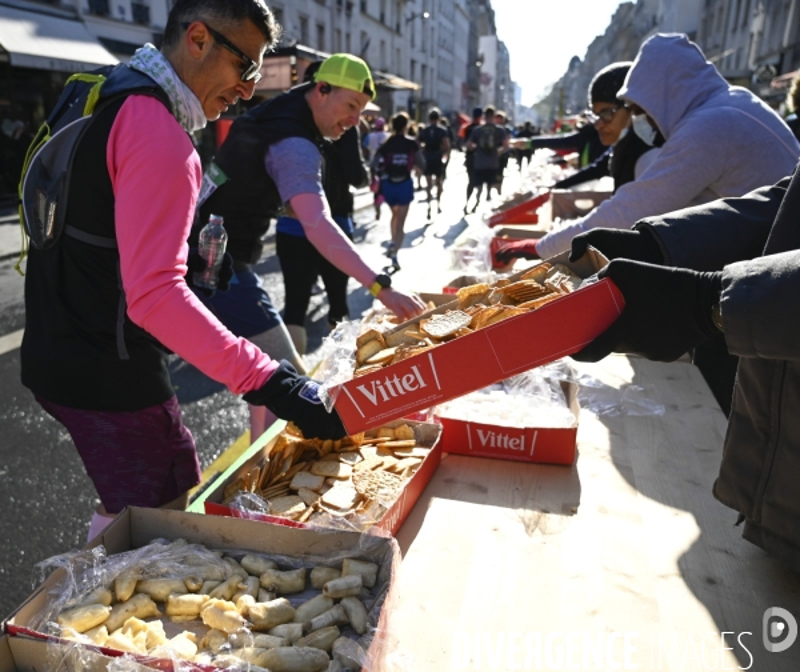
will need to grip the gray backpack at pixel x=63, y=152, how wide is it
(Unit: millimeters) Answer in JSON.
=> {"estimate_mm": 227}
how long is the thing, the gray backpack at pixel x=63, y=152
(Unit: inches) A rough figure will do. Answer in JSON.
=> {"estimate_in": 15}
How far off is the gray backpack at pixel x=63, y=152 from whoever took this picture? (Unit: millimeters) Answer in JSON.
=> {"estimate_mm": 1690}
